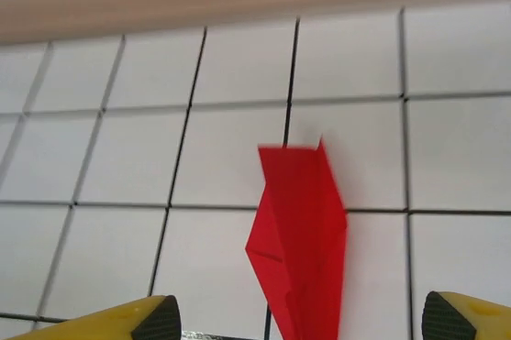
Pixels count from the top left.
(1) From the fingertips, how far forward (along the gripper axis) is the red paper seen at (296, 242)? Answer in a sentence.
Solution: The along-axis distance from the fingertips to the red paper works out to 14.3 centimetres.
(2) If the jaws kept going straight ahead, would they pass within 4.6 centimetres of the red paper? Write 1 for yes and 0 for no.
Solution: 0
